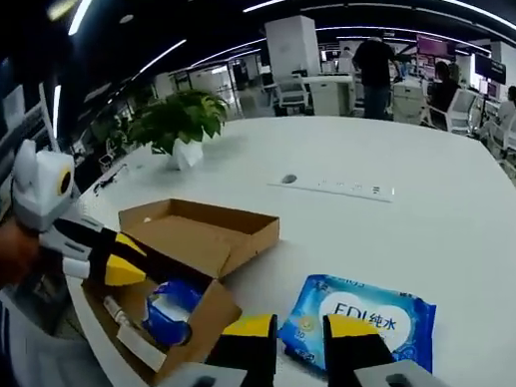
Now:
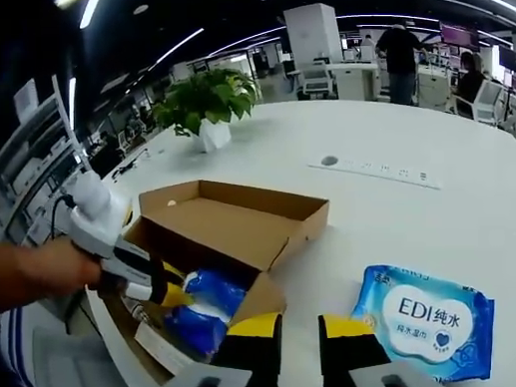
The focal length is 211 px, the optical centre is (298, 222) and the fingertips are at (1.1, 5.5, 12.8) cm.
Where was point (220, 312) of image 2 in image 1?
[183, 316]
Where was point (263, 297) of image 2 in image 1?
[216, 302]
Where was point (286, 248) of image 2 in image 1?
[232, 259]
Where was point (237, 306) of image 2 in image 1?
[192, 310]
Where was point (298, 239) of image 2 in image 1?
[247, 252]
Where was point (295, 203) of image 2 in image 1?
[248, 220]
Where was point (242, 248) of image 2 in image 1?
[199, 259]
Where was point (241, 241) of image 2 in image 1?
[201, 254]
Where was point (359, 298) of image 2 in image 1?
[297, 303]
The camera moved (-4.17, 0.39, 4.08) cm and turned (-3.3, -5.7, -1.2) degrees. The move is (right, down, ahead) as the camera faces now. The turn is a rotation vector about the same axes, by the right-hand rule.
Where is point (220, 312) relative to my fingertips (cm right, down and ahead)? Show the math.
In image 1: (183, 316)
Lens distortion: too large to triangulate
Estimated depth ≈ 21.3 cm
Right of the camera ≈ -8.9 cm
Down from the camera ≈ 10.3 cm
From the fingertips = (right, down, depth) − fingertips = (-8.9, 10.3, 21.3) − (1.1, 5.5, 12.8) = (-10.0, 4.8, 8.5) cm
Between the fingers? no
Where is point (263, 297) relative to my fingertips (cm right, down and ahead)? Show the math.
In image 1: (216, 302)
Lens distortion: too large to triangulate
Estimated depth ≈ 19.0 cm
Right of the camera ≈ -3.3 cm
Down from the camera ≈ 7.2 cm
From the fingertips = (right, down, depth) − fingertips = (-3.3, 7.2, 19.0) − (1.1, 5.5, 12.8) = (-4.4, 1.7, 6.2) cm
Between the fingers? no
